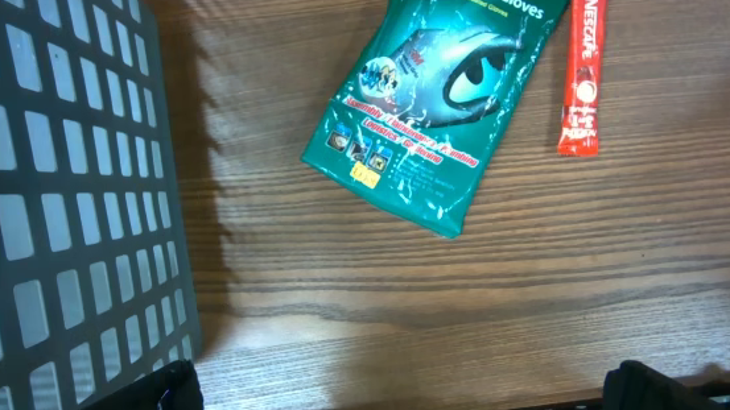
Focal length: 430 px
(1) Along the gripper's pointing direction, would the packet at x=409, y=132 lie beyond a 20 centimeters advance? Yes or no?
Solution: yes
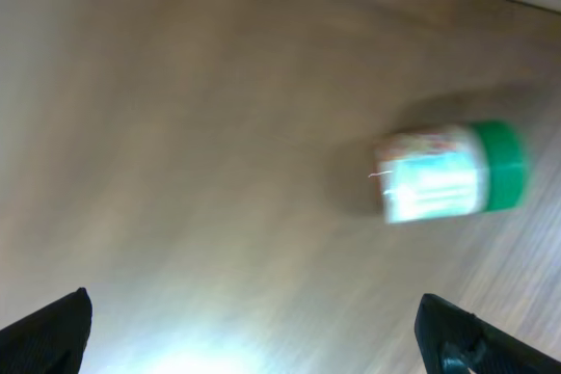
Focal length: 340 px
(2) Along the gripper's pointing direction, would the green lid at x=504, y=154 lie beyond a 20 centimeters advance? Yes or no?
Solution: no
